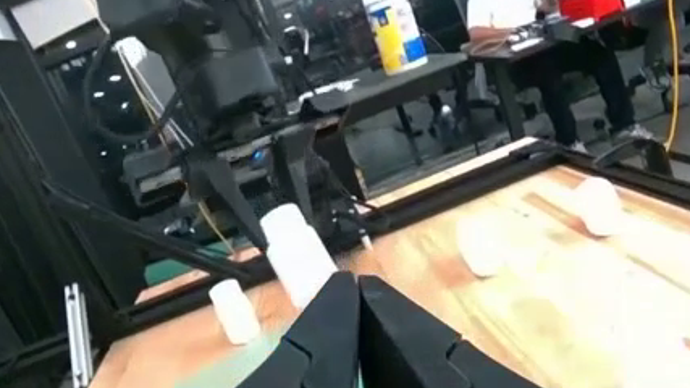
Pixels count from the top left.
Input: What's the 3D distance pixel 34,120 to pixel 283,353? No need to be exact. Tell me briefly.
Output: Looks like 284 centimeters.
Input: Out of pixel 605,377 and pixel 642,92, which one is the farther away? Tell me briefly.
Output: Farther: pixel 642,92
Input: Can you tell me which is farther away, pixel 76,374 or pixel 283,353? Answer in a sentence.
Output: The more distant is pixel 76,374.
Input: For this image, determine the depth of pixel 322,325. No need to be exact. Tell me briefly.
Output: 8 centimeters or so.
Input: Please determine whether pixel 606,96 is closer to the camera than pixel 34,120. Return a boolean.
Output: False
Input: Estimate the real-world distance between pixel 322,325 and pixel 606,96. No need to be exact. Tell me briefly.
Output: Approximately 348 centimeters.
